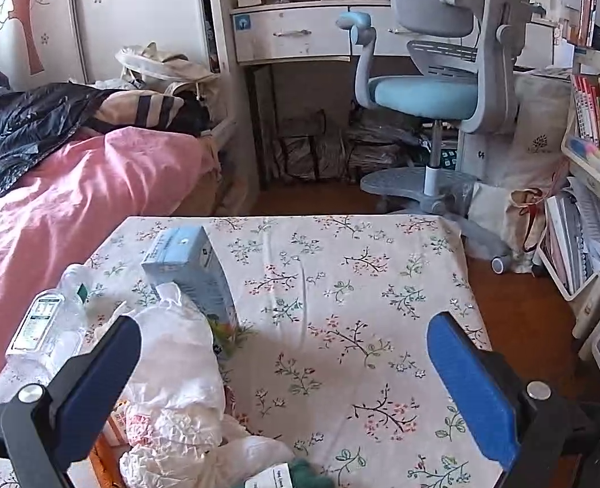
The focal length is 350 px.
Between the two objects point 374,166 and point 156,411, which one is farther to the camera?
point 374,166

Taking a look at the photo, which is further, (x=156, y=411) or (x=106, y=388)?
(x=156, y=411)

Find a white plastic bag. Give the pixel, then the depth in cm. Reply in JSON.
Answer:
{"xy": [174, 387], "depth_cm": 23.6}

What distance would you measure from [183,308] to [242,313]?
0.125 metres

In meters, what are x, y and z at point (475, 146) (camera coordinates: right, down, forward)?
(0.635, -0.341, 1.127)

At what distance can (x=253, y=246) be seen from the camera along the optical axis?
46.6cm

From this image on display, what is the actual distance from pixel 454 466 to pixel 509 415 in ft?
0.663

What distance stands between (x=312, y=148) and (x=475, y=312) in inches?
50.56

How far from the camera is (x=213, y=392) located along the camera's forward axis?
0.231m

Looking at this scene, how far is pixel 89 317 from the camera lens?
1.177ft

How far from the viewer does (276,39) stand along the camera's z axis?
1089mm

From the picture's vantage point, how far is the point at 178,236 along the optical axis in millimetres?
269

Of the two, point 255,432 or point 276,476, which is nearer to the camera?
point 276,476

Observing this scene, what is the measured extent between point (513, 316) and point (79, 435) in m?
1.043

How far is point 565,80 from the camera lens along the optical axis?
0.676 metres

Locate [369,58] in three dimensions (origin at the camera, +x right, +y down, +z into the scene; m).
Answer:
(0.171, -0.442, 0.755)

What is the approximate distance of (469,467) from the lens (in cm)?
20.0

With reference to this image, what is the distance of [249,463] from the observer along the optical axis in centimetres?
21.1

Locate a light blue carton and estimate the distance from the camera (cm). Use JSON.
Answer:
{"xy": [191, 278], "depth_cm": 25.9}

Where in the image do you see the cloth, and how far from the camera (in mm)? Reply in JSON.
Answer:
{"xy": [369, 295], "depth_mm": 376}
